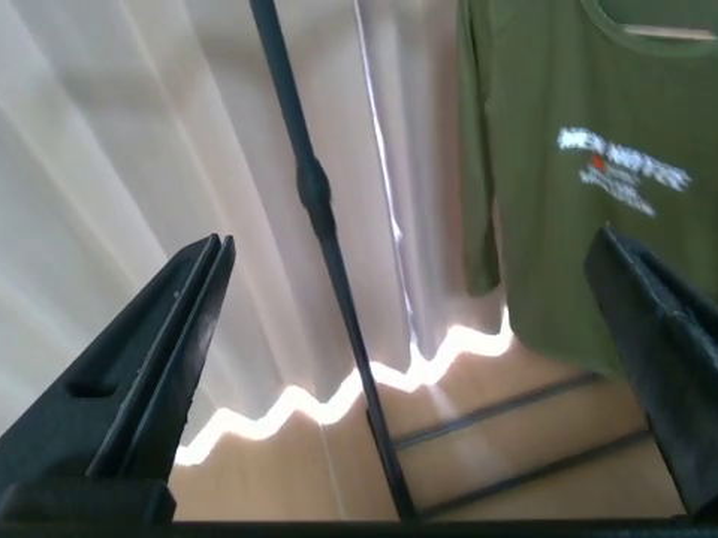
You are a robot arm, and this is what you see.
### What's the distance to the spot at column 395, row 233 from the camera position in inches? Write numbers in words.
Thirty-three inches

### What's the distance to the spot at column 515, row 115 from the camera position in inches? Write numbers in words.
Twenty-one inches

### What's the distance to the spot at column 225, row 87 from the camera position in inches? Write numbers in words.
Twenty-four inches

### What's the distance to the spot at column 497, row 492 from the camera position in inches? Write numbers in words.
Thirty-nine inches

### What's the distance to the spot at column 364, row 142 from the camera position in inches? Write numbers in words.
Twenty-eight inches

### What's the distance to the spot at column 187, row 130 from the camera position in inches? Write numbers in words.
Twenty-five inches

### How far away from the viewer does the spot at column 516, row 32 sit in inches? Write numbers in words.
Eighteen inches

